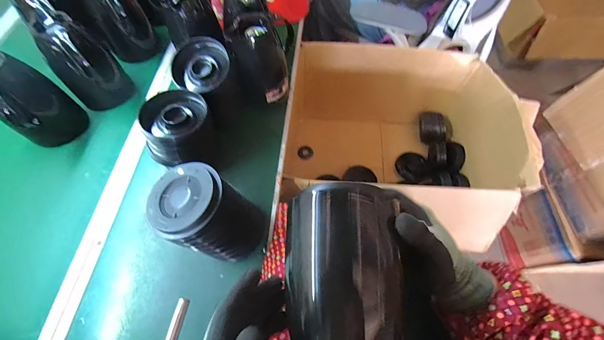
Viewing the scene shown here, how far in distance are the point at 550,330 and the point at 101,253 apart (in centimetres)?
69.6

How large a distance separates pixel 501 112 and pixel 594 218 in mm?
528

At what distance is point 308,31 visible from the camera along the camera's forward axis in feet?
5.045

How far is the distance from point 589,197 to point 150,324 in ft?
4.310

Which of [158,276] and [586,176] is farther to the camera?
[586,176]

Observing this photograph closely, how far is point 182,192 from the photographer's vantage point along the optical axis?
1.397 feet

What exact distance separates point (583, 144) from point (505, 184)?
0.407 meters

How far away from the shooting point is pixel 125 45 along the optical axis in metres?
0.762

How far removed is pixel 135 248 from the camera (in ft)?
1.802

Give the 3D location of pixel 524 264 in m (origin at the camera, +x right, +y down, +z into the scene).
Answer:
(0.944, 0.399, 1.180)

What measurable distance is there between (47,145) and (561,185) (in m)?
1.578

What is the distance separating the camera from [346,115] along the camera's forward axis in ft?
3.717

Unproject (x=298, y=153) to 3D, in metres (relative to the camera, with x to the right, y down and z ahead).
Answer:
(-0.013, -0.065, 1.115)

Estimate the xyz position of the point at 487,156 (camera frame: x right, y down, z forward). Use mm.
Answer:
(582, -43, 871)

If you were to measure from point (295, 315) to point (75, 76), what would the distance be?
72.4 centimetres

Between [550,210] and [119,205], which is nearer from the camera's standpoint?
[119,205]

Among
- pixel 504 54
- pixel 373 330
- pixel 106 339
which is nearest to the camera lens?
pixel 373 330

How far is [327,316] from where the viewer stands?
10.15 inches

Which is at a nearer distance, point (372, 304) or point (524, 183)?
point (372, 304)

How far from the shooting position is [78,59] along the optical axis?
56.4cm

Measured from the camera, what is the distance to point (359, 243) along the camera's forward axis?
284mm

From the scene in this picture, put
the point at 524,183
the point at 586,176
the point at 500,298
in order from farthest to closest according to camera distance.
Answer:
the point at 586,176 > the point at 524,183 > the point at 500,298

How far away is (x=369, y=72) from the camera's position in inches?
40.85
